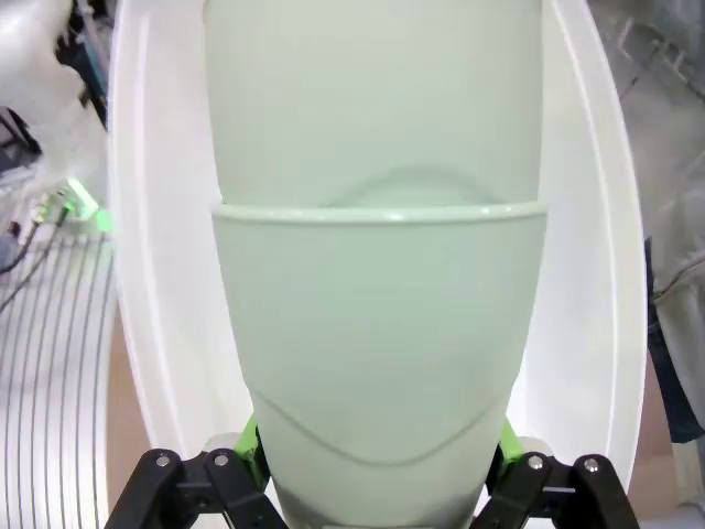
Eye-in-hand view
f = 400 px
Input: What's the z-distance of the spot at pixel [570, 470] from the camera?
Options: 0.085 m | 0.151 m
Output: 0.085 m
Input: As seen in the photo, which lies farther from the camera: the spot at pixel [498, 468] or the spot at pixel [102, 291]?
Options: the spot at pixel [498, 468] | the spot at pixel [102, 291]
Output: the spot at pixel [102, 291]
Input: What's the camera depth reading for the spot at pixel [38, 254]?
Options: 1.144 m | 0.558 m | 0.272 m
Output: 0.558 m
Input: Depth of the spot at pixel [38, 172] from the viewer?
Options: 0.544 m | 3.612 m | 1.922 m | 1.023 m
Output: 0.544 m
Input: From the camera, how far is the spot at pixel [74, 164]?
Options: 0.525 m | 0.757 m
Output: 0.525 m
Input: Give me the range from the camera to the spot at pixel [82, 354].
Options: 0.489 m | 0.866 m | 0.276 m
Output: 0.489 m
Input: what is distance between the spot at pixel [38, 254] and the spot at pixel [82, 354]
Options: 0.824 m | 0.544 m | 0.359 m | 0.237 m
Output: 0.237 m
Input: distance the spot at pixel [570, 470] and the spot at pixel [74, 164]
Options: 0.354 m | 0.716 m | 0.504 m
Output: 0.716 m
